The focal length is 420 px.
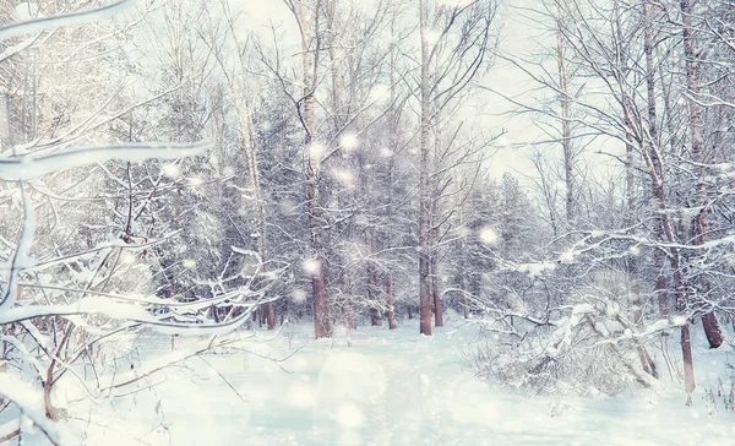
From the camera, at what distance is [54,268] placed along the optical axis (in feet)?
13.8

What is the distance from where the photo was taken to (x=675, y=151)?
5.91 m

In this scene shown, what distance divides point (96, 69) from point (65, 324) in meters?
7.05

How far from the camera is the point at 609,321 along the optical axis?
18.1ft

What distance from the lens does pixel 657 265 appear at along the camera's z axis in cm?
809

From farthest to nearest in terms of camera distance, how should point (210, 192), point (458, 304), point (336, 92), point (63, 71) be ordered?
point (458, 304) > point (210, 192) > point (336, 92) > point (63, 71)

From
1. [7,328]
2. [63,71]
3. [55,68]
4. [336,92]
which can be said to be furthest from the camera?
[336,92]

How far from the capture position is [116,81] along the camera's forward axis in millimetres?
9555

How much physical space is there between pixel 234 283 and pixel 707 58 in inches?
580

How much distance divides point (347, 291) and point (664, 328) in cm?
857

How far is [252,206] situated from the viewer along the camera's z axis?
1669 centimetres

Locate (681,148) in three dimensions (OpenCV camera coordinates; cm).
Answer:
(470, -111, 630)

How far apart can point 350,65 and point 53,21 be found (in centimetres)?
1385

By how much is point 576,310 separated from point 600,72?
2869 millimetres

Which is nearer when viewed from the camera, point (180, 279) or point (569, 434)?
point (569, 434)

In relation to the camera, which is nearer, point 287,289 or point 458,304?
point 287,289

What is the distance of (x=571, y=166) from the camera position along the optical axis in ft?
43.9

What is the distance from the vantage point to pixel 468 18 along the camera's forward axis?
11.0 meters

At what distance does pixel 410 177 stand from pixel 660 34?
49.4 feet

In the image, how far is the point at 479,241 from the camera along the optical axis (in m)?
26.1

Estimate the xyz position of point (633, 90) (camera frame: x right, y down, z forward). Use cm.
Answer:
(311, -155, 491)

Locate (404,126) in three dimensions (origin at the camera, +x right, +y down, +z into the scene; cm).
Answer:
(188, -484, 2120)

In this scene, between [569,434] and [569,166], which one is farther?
[569,166]
